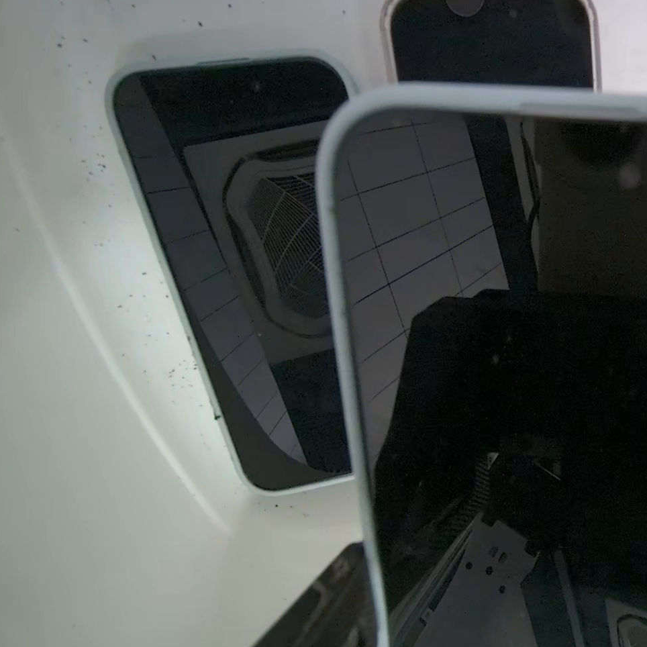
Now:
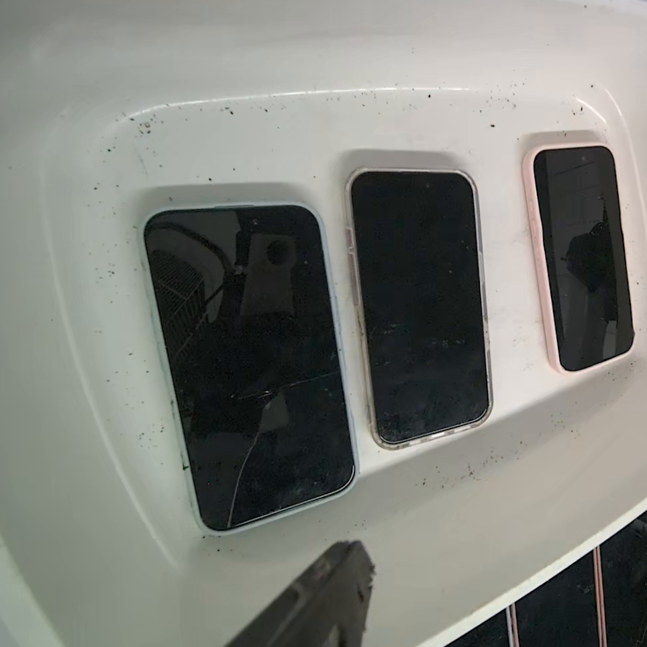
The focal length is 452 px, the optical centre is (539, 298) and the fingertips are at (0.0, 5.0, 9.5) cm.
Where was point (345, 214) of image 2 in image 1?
[386, 68]
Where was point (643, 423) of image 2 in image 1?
out of view
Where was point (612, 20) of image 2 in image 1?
out of view
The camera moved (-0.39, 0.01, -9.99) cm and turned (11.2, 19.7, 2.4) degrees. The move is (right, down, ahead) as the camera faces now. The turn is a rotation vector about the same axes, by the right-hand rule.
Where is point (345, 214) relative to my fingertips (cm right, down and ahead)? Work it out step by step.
In image 1: (386, 68)
Lens distortion: small
With the camera's turn undone = (386, 68) rotated by (-11.2, -19.7, -2.4) degrees = (195, 148)
Parallax in x = 195 - 345 = -150 px
Pixels from centre = 195 - 539 = -344 px
Depth = (focal length × move right - pixels from centre × move ahead) / parallax = (452 × (-0.39) - (-344) × (-9.99)) / (-150) = (-176.28 - 3436.56) / (-150) = -3612.84 / (-150) = 24.1 cm
Right of the camera ≈ -10.4 cm
Down from the camera ≈ -4.2 cm
From the fingertips = (right, down, depth) - fingertips = (-10.4, -4.2, 24.1) - (0.0, 5.0, 9.5) = (-10.4, -9.2, 14.6) cm
Would the fingertips close on that exact spot? no
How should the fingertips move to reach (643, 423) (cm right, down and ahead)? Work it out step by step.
In image 1: out of view, so can't triangulate
Estimated depth ≈ 33.8 cm
Right of the camera ≈ 7.8 cm
Down from the camera ≈ 8.7 cm
From the fingertips = (right, down, depth) - fingertips = (7.8, 8.7, 33.8) - (0.0, 5.0, 9.5) = (7.8, 3.7, 24.3) cm
Would the fingertips close on that exact spot? no
